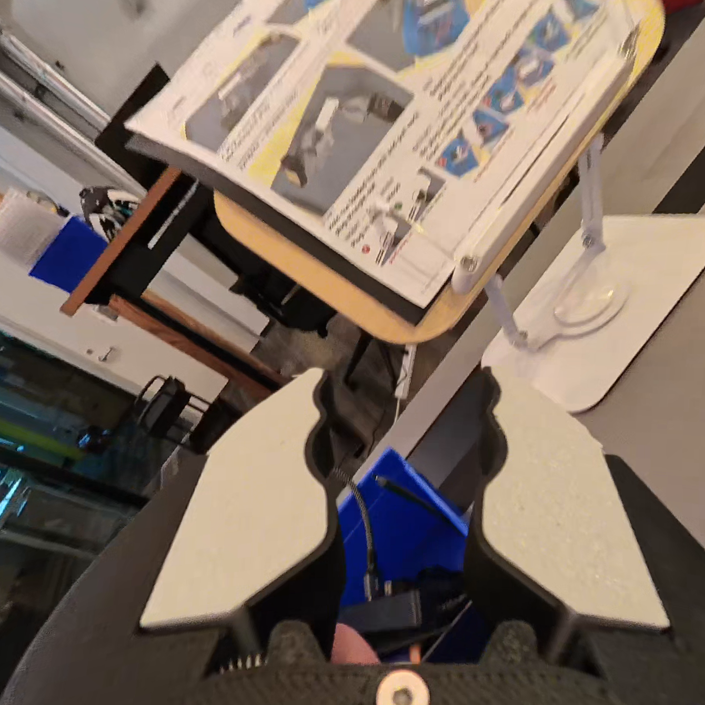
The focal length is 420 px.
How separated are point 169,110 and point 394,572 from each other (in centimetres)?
51.3

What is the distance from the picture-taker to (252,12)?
494mm

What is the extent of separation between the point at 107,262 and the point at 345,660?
4.630 ft

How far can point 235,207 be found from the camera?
1.240 ft

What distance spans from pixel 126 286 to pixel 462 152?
51.80 inches

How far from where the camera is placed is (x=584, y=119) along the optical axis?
299mm

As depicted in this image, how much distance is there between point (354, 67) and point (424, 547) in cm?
42.6

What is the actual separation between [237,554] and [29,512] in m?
4.370

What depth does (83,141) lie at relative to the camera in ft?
12.058

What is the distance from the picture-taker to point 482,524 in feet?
0.226

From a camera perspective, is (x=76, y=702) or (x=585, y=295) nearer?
(x=76, y=702)

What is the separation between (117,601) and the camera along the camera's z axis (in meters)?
0.064

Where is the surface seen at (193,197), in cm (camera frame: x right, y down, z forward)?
(-45.8, -45.2, 142.8)

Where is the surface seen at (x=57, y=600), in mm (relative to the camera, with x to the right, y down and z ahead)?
(-2594, 2250, 3929)

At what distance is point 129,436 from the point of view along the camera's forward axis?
16.200 ft

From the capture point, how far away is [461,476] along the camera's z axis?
0.415m

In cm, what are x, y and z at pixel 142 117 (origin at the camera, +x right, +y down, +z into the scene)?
(-20.9, -23.9, 51.1)

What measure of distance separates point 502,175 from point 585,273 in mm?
190

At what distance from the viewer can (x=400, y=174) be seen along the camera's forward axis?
345 millimetres
